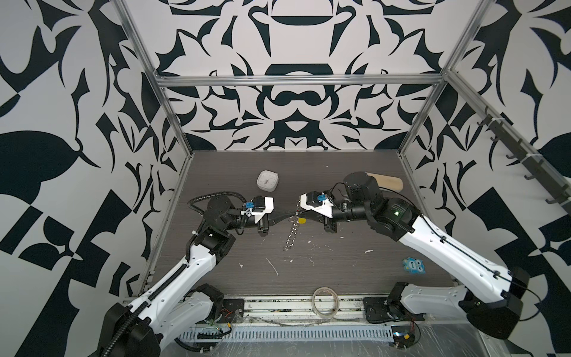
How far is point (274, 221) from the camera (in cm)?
62.7
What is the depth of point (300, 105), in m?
1.061
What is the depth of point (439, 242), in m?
0.444
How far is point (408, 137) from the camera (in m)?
1.177
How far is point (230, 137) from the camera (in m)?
1.197
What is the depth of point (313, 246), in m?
0.900
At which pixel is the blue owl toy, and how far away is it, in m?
(417, 267), 0.833 m
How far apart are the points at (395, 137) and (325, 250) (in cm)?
72.8
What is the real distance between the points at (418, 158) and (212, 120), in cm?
103.9
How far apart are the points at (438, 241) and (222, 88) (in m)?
0.945
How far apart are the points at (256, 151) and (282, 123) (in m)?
0.234
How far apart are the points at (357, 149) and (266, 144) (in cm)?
50.6
